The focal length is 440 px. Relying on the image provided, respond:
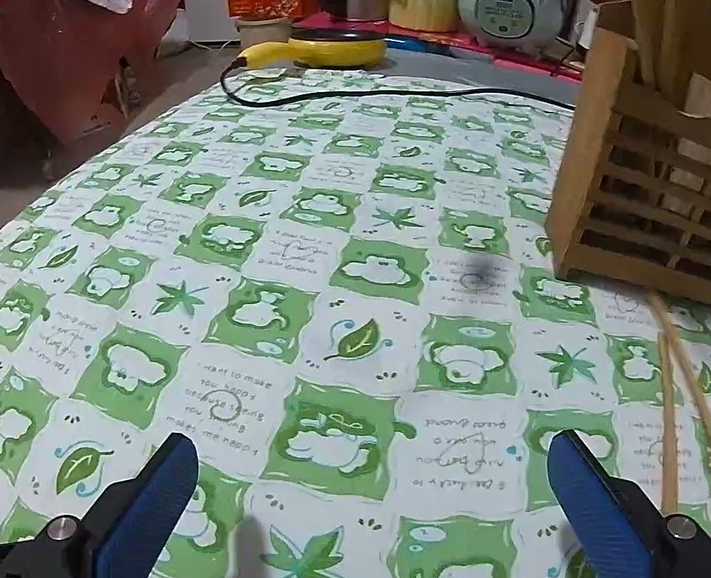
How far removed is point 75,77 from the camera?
1149mm

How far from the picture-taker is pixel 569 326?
20.1 cm

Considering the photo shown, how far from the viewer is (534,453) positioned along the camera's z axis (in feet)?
0.488

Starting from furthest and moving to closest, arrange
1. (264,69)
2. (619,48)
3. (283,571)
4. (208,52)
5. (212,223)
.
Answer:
1. (208,52)
2. (264,69)
3. (212,223)
4. (619,48)
5. (283,571)

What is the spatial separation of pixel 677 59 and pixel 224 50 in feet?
8.327

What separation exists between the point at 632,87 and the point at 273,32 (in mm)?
1880

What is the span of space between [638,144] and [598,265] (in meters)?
0.076

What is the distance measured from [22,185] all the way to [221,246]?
5.472ft

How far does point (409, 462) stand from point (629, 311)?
0.524ft

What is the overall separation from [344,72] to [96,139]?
54.99 inches

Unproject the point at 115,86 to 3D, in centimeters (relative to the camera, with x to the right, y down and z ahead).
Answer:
(-99.5, -84.6, 146.6)

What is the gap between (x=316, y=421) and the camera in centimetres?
15.6

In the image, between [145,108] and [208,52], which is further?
[208,52]

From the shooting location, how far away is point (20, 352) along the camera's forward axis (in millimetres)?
166

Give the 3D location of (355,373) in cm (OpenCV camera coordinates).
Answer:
(0.0, 3.4, 17.4)

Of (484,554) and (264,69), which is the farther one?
(264,69)

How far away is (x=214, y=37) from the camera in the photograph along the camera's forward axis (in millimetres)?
2177

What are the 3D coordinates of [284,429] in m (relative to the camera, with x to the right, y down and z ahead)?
(-0.026, 0.051, 0.153)

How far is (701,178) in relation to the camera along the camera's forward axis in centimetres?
17.1

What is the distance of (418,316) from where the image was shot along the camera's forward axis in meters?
0.201

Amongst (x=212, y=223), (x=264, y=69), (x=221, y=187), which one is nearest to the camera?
(x=212, y=223)

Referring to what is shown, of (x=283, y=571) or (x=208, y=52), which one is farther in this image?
(x=208, y=52)

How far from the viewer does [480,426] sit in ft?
0.516
